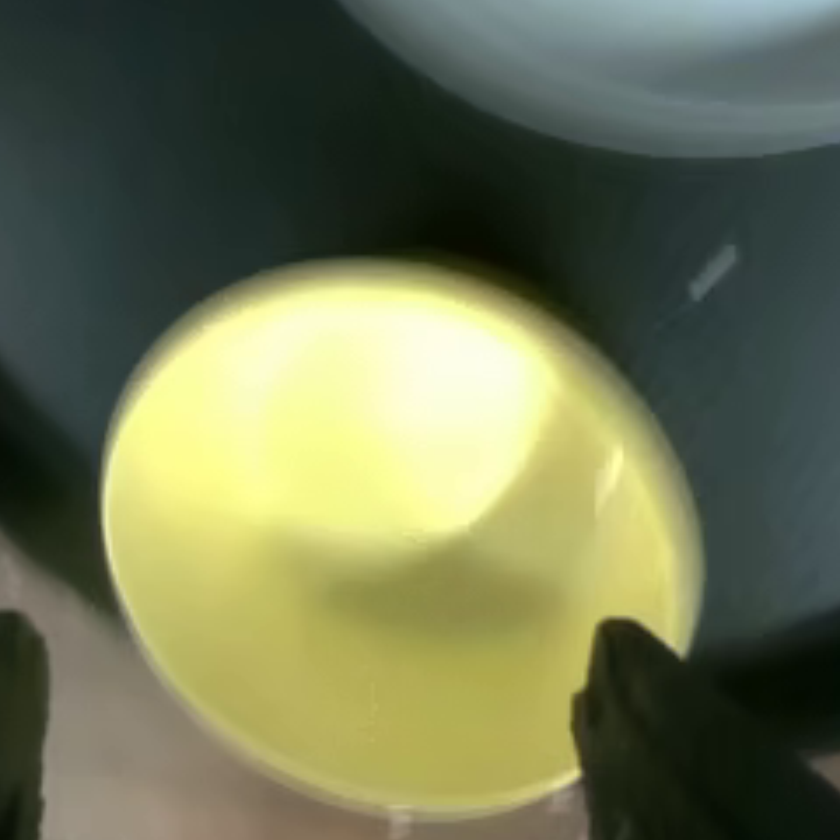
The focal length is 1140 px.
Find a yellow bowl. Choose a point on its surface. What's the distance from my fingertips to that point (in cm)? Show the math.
Where the fingertips would meet: at (302, 673), depth ≈ 9.5 cm
Yellow bowl: at (397, 491), depth ≈ 27.0 cm
Ahead = object depth - fingertip depth = 27.0 - 9.5 = 17.5 cm
Right of the fingertips ≈ 2.2 cm
Down from the fingertips ≈ 2.1 cm
Straight-line distance = √(ahead² + right² + down²) = √(17.5² + 2.2² + 2.1²) = 17.8 cm
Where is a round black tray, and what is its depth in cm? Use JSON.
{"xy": [117, 131], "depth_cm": 27.0}
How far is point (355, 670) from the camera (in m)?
0.26
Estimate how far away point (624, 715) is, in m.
0.08
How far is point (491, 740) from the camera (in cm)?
24.2
